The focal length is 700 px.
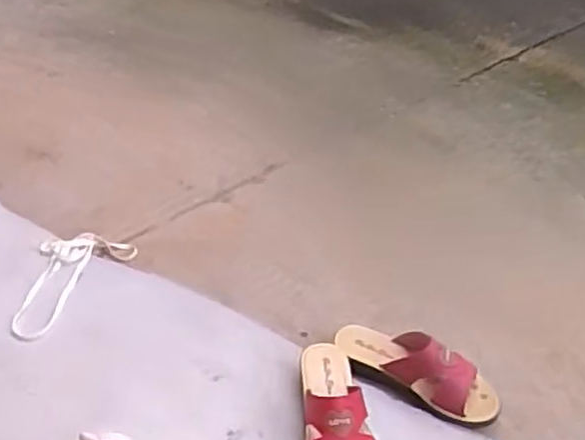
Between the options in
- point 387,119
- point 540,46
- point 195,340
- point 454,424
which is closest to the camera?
point 454,424

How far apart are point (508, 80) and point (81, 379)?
4.114 feet

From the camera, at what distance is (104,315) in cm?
105.9

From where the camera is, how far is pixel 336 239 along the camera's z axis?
1.224m

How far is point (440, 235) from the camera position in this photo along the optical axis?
1.271 meters

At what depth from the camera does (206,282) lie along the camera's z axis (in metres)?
1.111

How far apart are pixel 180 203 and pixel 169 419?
1.527 ft

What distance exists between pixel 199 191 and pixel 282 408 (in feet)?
1.710

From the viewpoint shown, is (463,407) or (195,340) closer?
(463,407)

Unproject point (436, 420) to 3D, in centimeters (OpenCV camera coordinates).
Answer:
(18.3, 25.3, 89.4)

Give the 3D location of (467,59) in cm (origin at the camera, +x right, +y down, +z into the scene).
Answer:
(45.8, -41.9, 183.3)

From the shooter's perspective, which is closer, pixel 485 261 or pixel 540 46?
pixel 485 261

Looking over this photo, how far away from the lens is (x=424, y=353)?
90.8 centimetres

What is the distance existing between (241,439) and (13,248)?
21.07 inches

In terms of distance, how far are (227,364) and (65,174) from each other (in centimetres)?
57.0

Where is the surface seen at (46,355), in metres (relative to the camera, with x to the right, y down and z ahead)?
(-0.346, 0.190, 0.996)

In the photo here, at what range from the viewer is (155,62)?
6.176ft

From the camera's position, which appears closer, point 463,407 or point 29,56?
point 463,407

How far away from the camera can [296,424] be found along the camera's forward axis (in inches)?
35.32

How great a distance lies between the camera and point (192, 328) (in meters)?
1.029

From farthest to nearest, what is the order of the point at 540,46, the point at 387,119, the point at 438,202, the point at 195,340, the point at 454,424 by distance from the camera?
1. the point at 540,46
2. the point at 387,119
3. the point at 438,202
4. the point at 195,340
5. the point at 454,424

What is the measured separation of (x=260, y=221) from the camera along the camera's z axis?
1.274 meters

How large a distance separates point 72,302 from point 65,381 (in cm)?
15.1
